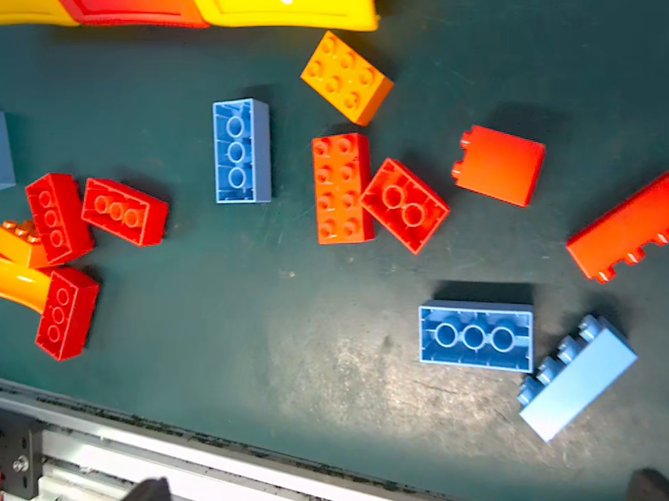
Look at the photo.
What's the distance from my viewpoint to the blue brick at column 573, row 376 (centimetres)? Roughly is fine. 24
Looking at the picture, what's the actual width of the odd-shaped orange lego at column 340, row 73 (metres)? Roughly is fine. 0.03
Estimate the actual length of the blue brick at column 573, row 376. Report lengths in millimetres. 63
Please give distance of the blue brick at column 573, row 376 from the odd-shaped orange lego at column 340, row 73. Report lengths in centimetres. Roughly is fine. 21
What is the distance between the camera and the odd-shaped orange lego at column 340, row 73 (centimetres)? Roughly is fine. 29
